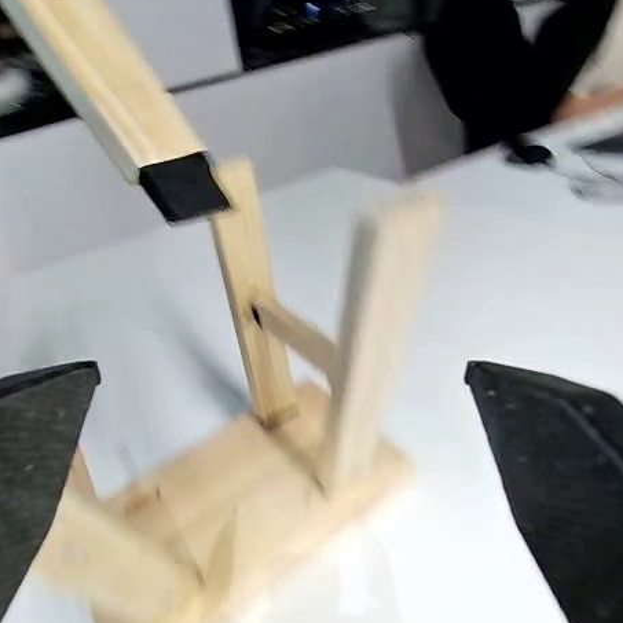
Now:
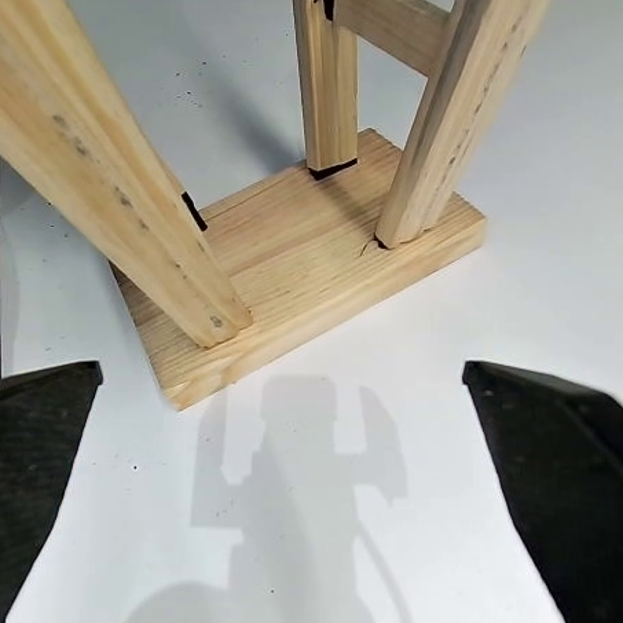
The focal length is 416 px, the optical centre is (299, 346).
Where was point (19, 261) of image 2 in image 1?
out of view
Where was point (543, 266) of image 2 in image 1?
[490, 498]
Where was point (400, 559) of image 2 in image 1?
out of view
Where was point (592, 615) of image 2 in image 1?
on the gripper
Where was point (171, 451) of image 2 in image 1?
out of view
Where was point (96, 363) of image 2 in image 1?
on the gripper
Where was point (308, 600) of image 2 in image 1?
out of view
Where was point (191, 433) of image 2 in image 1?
out of view
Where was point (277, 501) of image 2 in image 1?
out of view
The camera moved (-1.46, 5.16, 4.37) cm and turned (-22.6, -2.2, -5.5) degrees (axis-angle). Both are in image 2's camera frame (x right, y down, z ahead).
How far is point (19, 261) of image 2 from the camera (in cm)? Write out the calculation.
In image 1: out of view, so can't triangulate
Depth by eye ≈ 35.3 cm
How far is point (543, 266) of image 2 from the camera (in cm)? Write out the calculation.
In image 1: (490, 498)
Lens distortion: small
With the camera's turn undone = (490, 498) rotated by (22.6, 2.2, 5.5) degrees = (489, 346)
Parallax in y = 346 − 266 = 80 px
Pixels from centre = 346 − 346 = 0 px
Depth = (focal length × move down − pixels from centre × move ahead) / parallax = (416 × 5.16 − 0 × 4.37) / 80 = (2146.56 − 0) / 80 = 2146.56 / 80 = 26.8 cm
